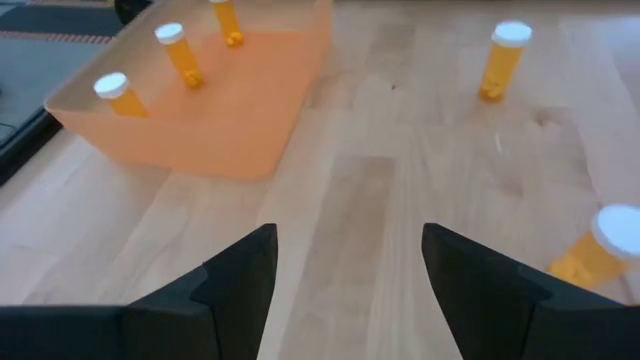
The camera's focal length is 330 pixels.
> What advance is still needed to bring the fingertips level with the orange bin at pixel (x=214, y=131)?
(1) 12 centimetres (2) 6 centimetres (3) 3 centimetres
1
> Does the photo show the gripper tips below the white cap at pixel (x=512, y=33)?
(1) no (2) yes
2
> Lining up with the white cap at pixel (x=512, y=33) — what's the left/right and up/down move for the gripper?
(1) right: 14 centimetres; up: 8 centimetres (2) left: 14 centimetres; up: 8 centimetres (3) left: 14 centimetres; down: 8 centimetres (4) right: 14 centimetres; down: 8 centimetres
1
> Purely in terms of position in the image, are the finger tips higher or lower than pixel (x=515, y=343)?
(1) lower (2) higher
2
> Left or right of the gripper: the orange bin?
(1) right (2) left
2
